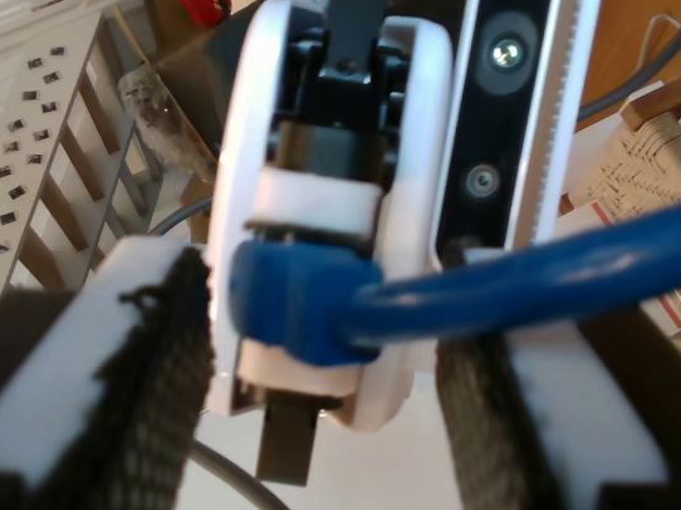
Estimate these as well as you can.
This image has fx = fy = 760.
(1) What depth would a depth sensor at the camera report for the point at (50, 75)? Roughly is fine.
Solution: The point at (50, 75) sits about 12 feet away.
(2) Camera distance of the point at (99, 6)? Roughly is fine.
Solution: 12 feet, roughly.
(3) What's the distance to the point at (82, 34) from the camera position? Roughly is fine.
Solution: Around 12 feet.
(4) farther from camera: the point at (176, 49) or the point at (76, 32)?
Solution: The point at (76, 32), it's more distant.
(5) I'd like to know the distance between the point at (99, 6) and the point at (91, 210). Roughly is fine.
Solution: roughly 4 feet
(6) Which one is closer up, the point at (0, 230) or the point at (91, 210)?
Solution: The point at (0, 230), by the look of it.
